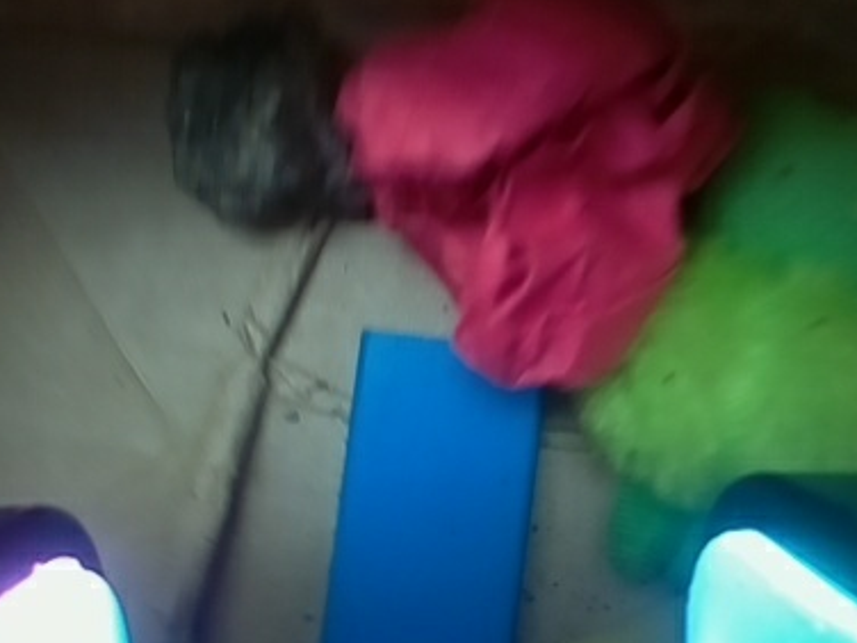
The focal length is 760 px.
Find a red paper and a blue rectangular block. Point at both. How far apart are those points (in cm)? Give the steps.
Red paper: at (539, 176), depth ≈ 9.2 cm
Blue rectangular block: at (429, 532), depth ≈ 11.4 cm
Gap across the image ≈ 5.2 cm
Depth gap = 11.4 - 9.2 = 2.2 cm
Straight-line distance = √(gap across the image² + depth gap²) = √(5.2² + 2.2²) = 5.6 cm
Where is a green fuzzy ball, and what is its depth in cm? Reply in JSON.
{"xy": [778, 359], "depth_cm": 8.9}
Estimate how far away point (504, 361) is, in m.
0.094
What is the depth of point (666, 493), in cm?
9.8
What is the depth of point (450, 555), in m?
0.113
